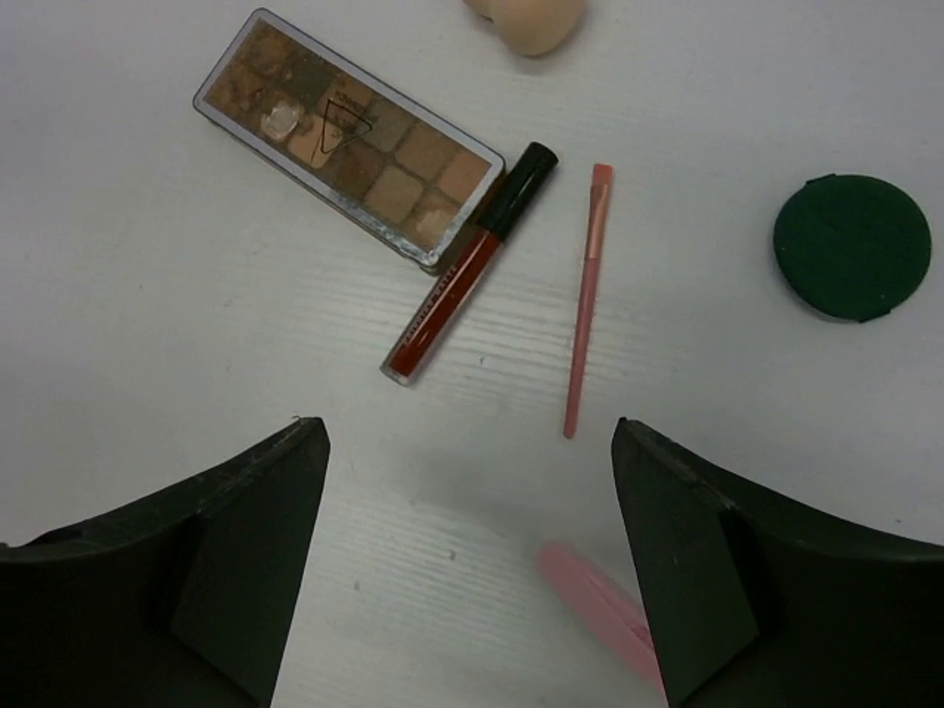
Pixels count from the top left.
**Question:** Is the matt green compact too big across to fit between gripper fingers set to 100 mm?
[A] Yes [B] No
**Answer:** [B]

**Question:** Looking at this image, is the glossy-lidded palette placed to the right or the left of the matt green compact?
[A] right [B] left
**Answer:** [B]

